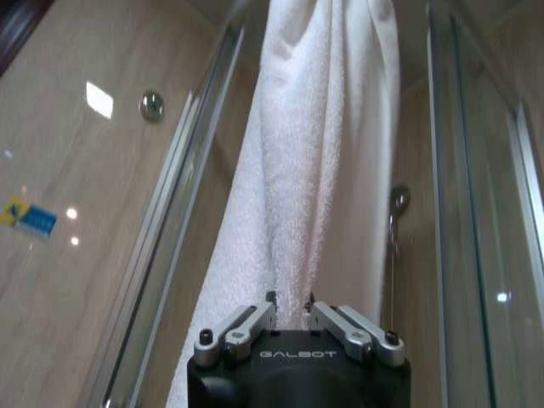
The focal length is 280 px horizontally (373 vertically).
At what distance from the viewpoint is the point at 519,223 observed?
29.40 inches

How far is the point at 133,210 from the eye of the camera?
0.99 metres

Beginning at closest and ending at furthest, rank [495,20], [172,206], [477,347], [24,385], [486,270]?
[477,347] < [486,270] < [172,206] < [24,385] < [495,20]

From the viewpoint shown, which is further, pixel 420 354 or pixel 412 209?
pixel 412 209

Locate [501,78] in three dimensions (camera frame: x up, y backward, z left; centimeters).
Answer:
(29.5, -83.8, -68.4)

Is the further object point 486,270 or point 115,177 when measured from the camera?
point 115,177

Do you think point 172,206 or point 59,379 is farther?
point 59,379

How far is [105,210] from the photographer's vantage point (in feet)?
3.08

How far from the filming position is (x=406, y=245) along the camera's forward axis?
1090mm

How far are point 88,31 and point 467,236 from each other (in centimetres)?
129.5

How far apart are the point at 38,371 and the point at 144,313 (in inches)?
18.22

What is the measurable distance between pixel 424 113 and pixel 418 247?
498mm

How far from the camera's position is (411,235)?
1.09 metres

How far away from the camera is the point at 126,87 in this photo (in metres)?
1.07

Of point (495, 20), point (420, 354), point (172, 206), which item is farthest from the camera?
point (495, 20)

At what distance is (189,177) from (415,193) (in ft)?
3.00

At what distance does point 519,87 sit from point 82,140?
4.787 feet

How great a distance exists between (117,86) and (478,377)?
4.043ft

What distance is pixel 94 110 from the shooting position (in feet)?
3.23

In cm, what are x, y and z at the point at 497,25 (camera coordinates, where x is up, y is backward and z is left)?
(52.3, -106.0, -85.2)

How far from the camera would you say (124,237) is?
3.119 ft

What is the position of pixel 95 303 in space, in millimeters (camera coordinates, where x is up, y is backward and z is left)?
(-222, -863, 560)

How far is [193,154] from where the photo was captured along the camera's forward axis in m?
0.70
